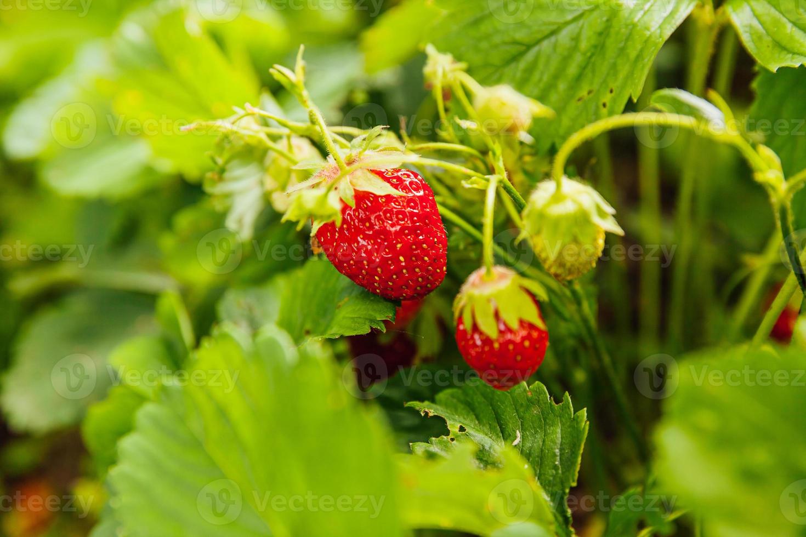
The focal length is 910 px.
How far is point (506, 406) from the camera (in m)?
0.197
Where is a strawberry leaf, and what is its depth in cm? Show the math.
Pixel: (308, 304)
Endpoints: (219, 303), (393, 306)
Size in the image = sqrt((393 - 219)^2 + (306 - 303)^2) = 174 px
Real size ≈ 4.3 cm
Distance = focal length * real size / size in the image = 910 * 4.3 / 174 = 22.5 cm
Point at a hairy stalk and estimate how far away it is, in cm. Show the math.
Pixel: (608, 370)
Endpoints: (572, 283), (646, 460)
Size in the image = sqrt((646 - 572)^2 + (460 - 283)^2) = 192 px
Real size ≈ 4.6 cm
Distance = focal length * real size / size in the image = 910 * 4.6 / 192 = 21.8 cm
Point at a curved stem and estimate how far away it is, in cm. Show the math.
Pixel: (650, 121)
Endpoints: (562, 144), (746, 141)
Size in the image = sqrt((746 - 562)^2 + (144 - 141)^2) = 184 px
Real size ≈ 3.4 cm
Distance = focal length * real size / size in the image = 910 * 3.4 / 184 = 16.8 cm
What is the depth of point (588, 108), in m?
0.210
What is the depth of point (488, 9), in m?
0.224
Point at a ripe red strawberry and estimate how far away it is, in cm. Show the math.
Pixel: (390, 238)
Endpoints: (374, 170), (403, 298)
Size in the image = sqrt((403 - 374)^2 + (298 - 170)^2) = 131 px
Real size ≈ 2.8 cm
Distance = focal length * real size / size in the image = 910 * 2.8 / 131 = 19.5 cm
